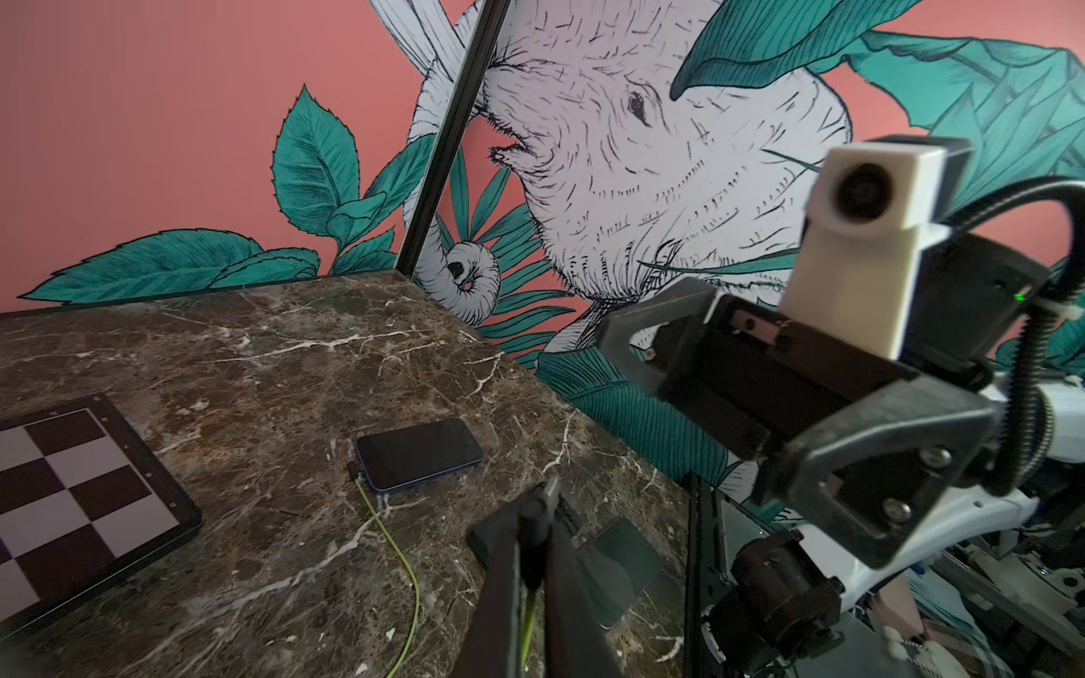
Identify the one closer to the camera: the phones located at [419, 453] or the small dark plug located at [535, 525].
the small dark plug
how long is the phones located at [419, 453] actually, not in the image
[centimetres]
14.4 centimetres
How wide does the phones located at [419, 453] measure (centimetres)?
6.9 centimetres
